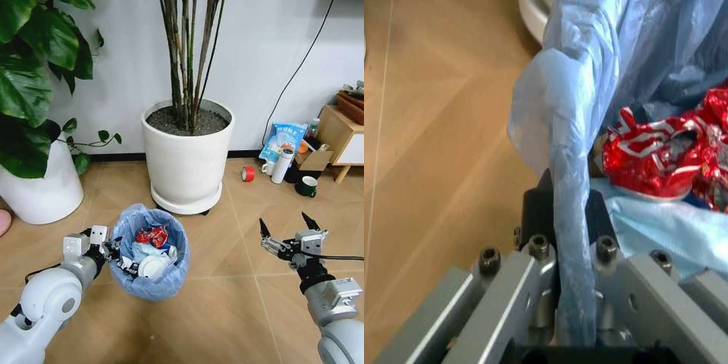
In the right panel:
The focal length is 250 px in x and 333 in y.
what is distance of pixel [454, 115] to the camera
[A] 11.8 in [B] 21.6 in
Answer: [B]
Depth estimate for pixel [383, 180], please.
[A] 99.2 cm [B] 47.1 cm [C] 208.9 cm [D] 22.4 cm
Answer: [B]
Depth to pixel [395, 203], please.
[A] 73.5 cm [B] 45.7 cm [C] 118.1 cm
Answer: [B]
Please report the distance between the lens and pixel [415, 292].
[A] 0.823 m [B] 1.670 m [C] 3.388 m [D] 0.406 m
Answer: [D]
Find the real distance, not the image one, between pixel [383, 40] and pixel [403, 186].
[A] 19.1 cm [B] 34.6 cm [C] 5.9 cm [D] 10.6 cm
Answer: [B]
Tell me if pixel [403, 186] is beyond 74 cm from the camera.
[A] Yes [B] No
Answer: [B]
